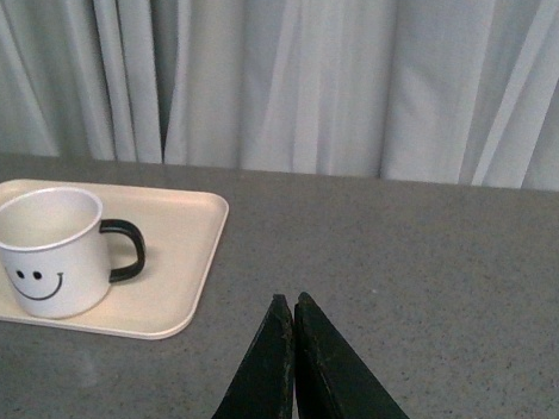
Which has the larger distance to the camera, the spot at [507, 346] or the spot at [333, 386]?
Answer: the spot at [507, 346]
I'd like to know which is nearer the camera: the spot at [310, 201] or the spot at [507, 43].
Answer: the spot at [507, 43]
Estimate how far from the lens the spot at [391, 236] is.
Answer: 0.540 metres
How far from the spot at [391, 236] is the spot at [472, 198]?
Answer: 0.144 metres
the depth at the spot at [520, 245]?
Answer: 0.531 metres
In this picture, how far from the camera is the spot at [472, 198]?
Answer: 0.610 metres
